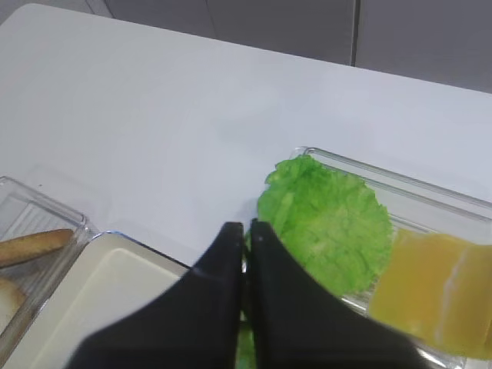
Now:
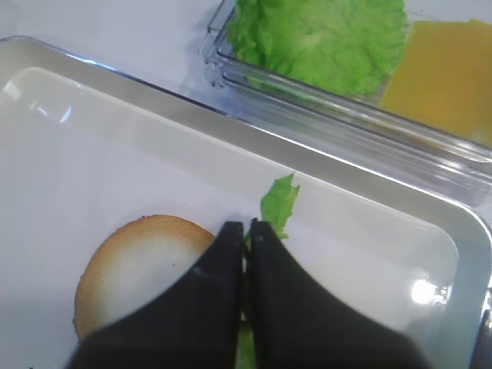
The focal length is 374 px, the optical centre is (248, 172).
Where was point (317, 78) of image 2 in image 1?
[323, 279]
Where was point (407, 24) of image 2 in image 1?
[392, 231]
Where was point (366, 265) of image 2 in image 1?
out of view
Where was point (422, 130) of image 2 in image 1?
hidden
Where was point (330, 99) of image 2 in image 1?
hidden
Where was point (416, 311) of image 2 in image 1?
out of view
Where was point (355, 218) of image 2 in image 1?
out of view
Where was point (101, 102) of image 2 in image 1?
[166, 277]
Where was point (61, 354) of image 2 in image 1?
out of view
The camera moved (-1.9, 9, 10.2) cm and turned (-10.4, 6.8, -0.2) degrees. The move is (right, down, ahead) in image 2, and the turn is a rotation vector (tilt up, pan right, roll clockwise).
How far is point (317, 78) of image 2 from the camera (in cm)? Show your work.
Match in image 1: (323, 279)
Lens distortion: small
Without the rotation = (323, 279) rotated by (10.4, -6.8, 0.2) degrees = (276, 207)
Parallax in y = 207 - 78 = 129 px
Pixels from centre = 207 - 172 = 35 px
Depth = (focal length × move down - pixels from centre × move ahead) / parallax = (374 × 9 - 35 × 10.2) / 129 = (3366 - 357) / 129 = 3009 / 129 = 23.3 cm
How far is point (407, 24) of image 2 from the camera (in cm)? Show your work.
Match in image 1: (392, 231)
Lens distortion: small
Without the rotation = (392, 231) rotated by (10.4, -6.8, 0.2) degrees = (342, 162)
Parallax in y = 162 - 24 = 138 px
Pixels from centre = 162 - 172 = -10 px
Depth = (focal length × move down - pixels from centre × move ahead) / parallax = (374 × 9 - (-10) × 10.2) / 138 = (3366 - (-102)) / 138 = 3468 / 138 = 25.1 cm
